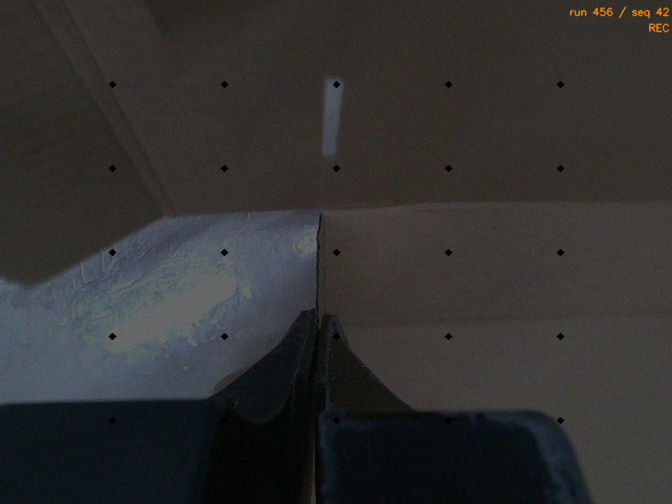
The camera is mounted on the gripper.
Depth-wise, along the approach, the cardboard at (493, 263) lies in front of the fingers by 3.3 cm.
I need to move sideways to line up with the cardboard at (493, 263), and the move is 7.3 cm to the right.
